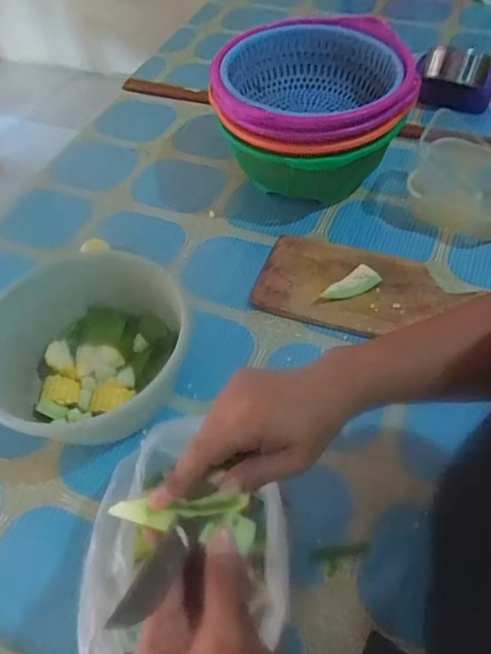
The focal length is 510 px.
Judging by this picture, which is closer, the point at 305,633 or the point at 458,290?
the point at 305,633

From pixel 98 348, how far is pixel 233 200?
14.65 inches

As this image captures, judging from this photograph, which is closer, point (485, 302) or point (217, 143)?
point (485, 302)

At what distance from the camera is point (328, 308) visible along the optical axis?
0.698m

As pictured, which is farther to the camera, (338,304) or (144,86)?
(144,86)

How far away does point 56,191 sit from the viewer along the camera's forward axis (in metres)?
0.888

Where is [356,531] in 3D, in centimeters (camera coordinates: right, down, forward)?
(11.7, 21.7, 54.2)

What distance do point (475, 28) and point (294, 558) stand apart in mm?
1354

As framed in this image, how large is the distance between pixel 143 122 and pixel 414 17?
716mm

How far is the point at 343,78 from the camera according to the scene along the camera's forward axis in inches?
34.04

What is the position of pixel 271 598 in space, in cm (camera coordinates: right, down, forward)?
(2.4, 24.9, 47.0)

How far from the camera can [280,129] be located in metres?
0.693

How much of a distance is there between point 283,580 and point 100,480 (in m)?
0.239

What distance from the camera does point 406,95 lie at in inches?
27.47

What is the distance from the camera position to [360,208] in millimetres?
835

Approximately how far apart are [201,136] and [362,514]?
748 mm

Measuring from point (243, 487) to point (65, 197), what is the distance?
73.3cm

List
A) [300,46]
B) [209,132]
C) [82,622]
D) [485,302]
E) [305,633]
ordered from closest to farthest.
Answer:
[485,302], [82,622], [305,633], [300,46], [209,132]

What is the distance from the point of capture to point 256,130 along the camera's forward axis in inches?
27.89

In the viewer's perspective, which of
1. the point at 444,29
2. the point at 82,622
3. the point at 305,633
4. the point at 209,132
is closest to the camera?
the point at 82,622

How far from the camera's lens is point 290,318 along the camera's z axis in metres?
0.708

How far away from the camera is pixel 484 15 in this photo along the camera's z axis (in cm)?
129.4

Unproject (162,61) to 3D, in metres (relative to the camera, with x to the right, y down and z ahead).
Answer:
(-0.191, -0.614, 1.185)
